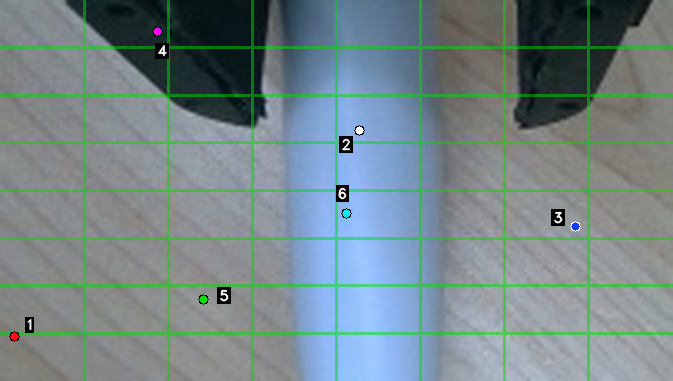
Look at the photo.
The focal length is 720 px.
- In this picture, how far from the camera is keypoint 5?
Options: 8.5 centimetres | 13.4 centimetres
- 13.4 centimetres
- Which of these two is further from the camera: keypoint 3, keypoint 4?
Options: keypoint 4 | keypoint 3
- keypoint 3
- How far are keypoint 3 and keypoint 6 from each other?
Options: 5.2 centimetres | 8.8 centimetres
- 5.2 centimetres
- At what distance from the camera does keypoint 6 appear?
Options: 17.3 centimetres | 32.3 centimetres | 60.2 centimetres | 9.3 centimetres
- 9.3 centimetres
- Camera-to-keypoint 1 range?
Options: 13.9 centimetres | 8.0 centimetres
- 13.9 centimetres
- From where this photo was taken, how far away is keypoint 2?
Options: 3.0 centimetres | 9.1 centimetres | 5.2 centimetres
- 9.1 centimetres
